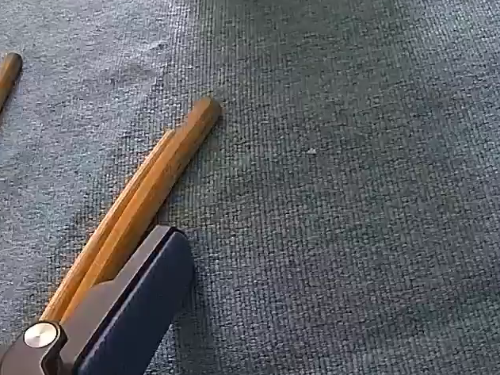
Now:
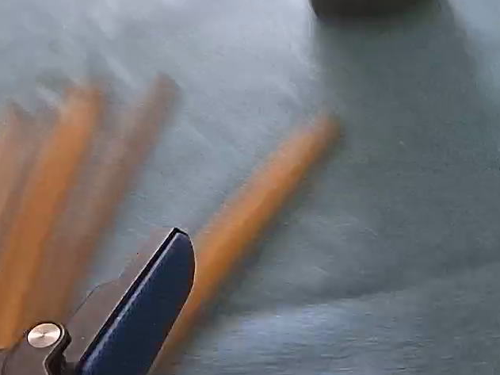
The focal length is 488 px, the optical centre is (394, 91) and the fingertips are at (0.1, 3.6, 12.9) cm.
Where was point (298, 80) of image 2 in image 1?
[171, 51]
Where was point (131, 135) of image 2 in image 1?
out of view
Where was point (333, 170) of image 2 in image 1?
[210, 179]
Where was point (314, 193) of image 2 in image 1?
[184, 215]
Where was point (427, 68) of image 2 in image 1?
[342, 26]
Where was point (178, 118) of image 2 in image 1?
[24, 110]
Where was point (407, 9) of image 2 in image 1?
out of view
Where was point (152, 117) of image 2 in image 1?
out of view
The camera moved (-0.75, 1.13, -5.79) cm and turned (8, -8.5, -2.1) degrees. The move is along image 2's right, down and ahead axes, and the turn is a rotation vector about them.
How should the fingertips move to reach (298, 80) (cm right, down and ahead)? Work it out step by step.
In image 1: (171, 51)
Lens distortion: too large to triangulate
Estimated depth ~ 21.8 cm
Right of the camera = (x - centre x) * depth / focal length = (298 - 394) * 21.8 / 488 = -4.3 cm
Down from the camera = (y - centre y) * depth / focal length = (80 - 91) * 21.8 / 488 = -0.5 cm
Offset = (right, down, depth) - fingertips = (-4.3, -0.5, 21.8) - (0.1, 3.6, 12.9) = (-4.4, -4.1, 8.9) cm
Between the fingers? no
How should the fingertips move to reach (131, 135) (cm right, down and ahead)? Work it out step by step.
In image 1: out of view, so can't triangulate
Estimated depth ~ 20.4 cm
Right of the camera ~ -12.3 cm
Down from the camera ~ 2.0 cm
Offset = (right, down, depth) - fingertips = (-12.3, 2.0, 20.4) - (0.1, 3.6, 12.9) = (-12.4, -1.6, 7.5) cm
Between the fingers? no
